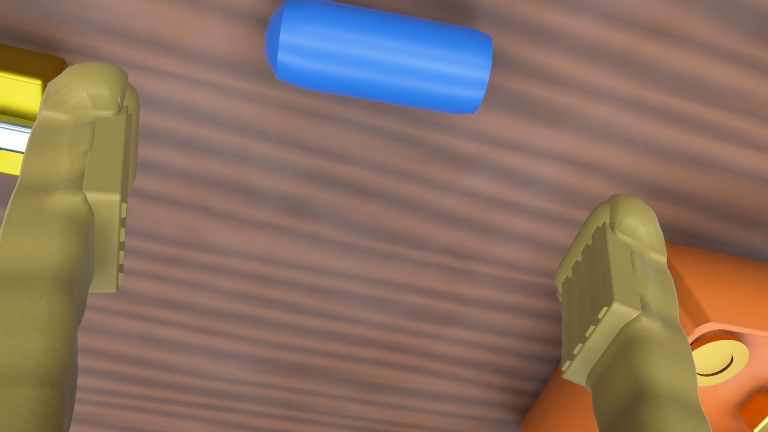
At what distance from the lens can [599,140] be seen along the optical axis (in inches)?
8.34

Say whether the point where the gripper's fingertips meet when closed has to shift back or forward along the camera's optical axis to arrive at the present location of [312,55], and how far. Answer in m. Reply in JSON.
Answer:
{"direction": "forward", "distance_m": 0.027}

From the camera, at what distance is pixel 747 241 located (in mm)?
244

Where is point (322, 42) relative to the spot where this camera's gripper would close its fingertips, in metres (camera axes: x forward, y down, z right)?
(0.026, -0.041, -0.014)

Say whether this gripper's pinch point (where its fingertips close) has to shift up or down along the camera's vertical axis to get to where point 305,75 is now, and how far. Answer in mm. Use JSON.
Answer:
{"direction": "up", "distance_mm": 33}

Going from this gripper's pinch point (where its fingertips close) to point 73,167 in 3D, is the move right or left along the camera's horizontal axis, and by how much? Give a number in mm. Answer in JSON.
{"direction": "left", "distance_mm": 46}

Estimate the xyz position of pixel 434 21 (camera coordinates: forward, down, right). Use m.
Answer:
(0.172, -0.057, 0.015)

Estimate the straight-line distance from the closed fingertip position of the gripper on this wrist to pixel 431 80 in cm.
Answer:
4.8

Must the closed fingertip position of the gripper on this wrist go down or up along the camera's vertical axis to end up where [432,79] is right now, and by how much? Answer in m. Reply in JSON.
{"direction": "up", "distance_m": 0.032}

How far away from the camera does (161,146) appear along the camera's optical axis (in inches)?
7.96

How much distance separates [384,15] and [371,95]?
0.023m

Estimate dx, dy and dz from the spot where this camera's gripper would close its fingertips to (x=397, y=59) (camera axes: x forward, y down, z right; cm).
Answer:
(2.9, -3.7, 0.7)

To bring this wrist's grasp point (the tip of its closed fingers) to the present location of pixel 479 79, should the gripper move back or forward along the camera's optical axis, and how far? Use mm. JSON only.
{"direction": "forward", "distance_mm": 33}

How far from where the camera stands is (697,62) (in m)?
0.197

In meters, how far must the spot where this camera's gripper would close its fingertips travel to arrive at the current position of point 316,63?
0.048

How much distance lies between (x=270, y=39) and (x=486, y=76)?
0.203 ft

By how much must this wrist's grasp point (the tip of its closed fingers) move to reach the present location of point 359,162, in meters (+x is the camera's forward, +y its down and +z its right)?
(0.075, -0.012, -0.006)

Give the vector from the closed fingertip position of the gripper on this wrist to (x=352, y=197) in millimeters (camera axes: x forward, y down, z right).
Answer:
(83, 0, -8)

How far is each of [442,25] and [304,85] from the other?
4.4 centimetres

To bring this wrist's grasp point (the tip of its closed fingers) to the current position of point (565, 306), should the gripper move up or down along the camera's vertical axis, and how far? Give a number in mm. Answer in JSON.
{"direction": "down", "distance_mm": 27}
